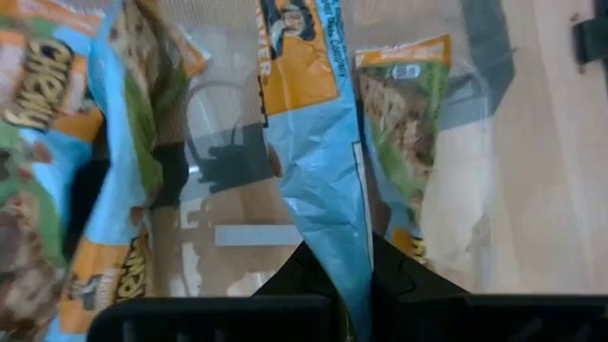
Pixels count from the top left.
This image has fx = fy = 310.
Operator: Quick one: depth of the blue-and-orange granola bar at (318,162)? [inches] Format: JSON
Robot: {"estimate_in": 2.7}
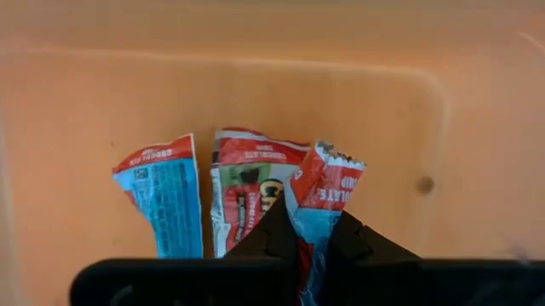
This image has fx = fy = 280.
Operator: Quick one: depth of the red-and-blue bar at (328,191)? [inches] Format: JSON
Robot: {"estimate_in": 2.9}
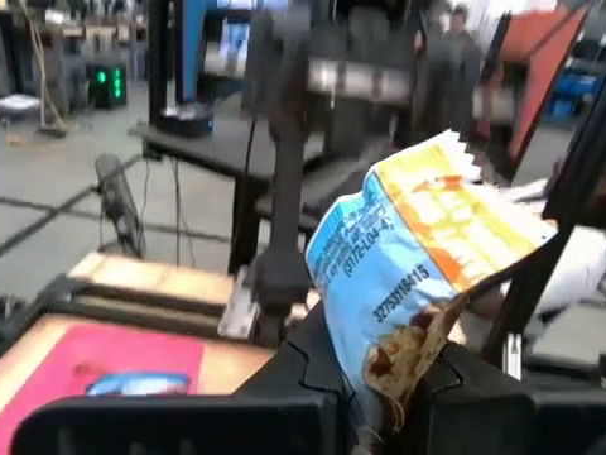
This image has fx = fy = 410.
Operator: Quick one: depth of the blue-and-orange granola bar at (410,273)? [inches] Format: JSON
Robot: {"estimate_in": 2.4}
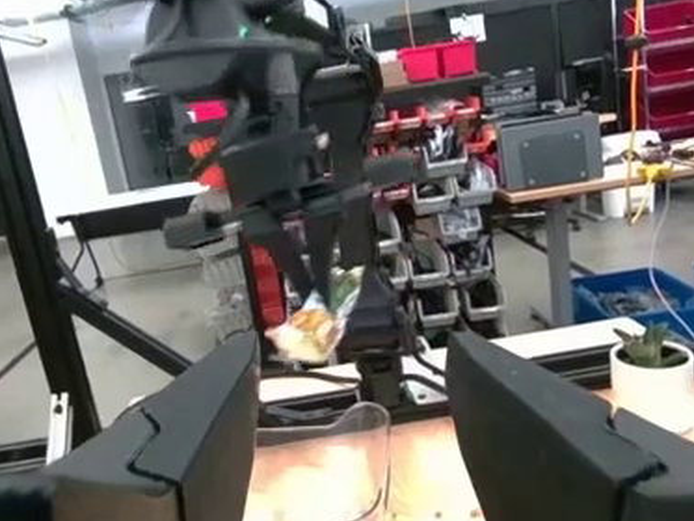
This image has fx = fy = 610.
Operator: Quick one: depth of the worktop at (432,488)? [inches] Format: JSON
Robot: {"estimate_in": 23.5}
